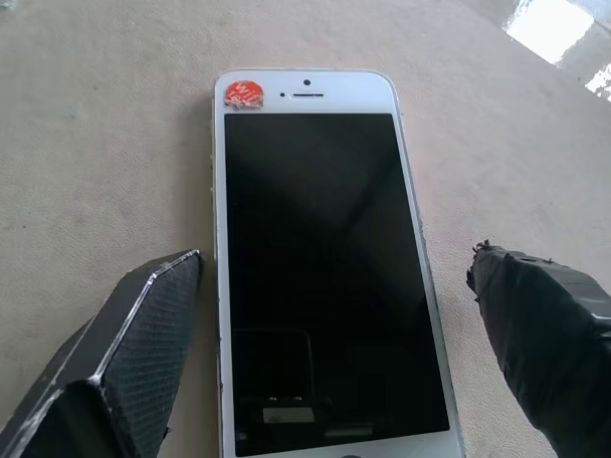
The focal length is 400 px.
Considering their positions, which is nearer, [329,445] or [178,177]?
[329,445]

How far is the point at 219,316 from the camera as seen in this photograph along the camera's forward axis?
94 millimetres

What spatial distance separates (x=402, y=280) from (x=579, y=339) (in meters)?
0.046

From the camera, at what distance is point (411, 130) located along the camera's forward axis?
140 mm

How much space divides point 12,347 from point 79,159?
0.052m

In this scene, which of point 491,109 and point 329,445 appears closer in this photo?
point 329,445

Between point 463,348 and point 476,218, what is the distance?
0.140 ft

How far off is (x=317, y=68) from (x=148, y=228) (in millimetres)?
78

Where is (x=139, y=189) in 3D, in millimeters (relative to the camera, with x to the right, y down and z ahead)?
(-47, -11, 111)

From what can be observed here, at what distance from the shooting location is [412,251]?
110mm

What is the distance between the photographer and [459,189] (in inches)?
5.23

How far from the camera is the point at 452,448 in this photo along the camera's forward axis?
91 millimetres

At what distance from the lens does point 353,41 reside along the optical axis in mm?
152

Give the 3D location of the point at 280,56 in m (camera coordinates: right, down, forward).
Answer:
(-0.009, -0.061, 0.140)

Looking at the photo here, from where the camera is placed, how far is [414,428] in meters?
0.092

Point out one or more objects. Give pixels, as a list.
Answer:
- white smartphone [318, 272]

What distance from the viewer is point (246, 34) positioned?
140mm

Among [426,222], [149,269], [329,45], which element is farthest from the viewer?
[329,45]
